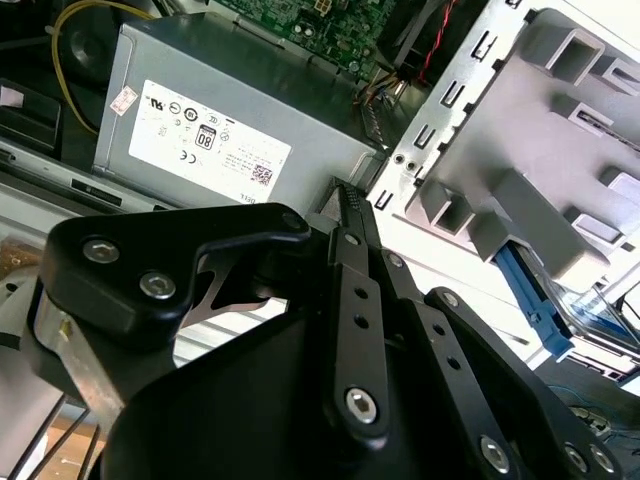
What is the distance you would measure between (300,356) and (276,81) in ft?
0.599

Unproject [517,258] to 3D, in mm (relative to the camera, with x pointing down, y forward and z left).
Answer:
(19, 349, -176)

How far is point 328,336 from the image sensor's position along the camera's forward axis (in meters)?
0.076

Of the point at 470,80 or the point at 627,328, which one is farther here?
the point at 627,328

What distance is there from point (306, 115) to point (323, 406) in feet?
0.525

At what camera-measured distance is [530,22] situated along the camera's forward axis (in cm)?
30.5

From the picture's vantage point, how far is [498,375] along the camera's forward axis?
9.6cm

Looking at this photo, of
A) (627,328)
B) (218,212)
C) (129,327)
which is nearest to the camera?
(129,327)

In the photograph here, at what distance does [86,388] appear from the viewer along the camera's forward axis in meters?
0.071

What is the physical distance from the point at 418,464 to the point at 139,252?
0.210 feet

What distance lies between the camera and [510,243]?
365 millimetres

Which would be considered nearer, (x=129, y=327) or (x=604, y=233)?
(x=129, y=327)

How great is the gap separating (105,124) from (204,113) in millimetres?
53

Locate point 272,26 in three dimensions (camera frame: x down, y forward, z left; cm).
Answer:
(-16.1, 30.0, 3.5)

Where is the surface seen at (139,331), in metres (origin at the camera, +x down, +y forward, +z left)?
(0.016, 0.068, 0.031)

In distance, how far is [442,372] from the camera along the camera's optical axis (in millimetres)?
78

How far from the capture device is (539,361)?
50.2cm

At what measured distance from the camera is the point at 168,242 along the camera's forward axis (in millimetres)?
84

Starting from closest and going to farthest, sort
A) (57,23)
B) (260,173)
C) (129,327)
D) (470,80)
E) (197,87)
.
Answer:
(129,327)
(470,80)
(197,87)
(260,173)
(57,23)

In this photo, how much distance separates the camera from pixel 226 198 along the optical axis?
8.70 inches

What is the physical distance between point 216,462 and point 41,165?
0.694 feet

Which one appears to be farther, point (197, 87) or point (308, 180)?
point (308, 180)

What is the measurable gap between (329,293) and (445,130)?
12.4cm
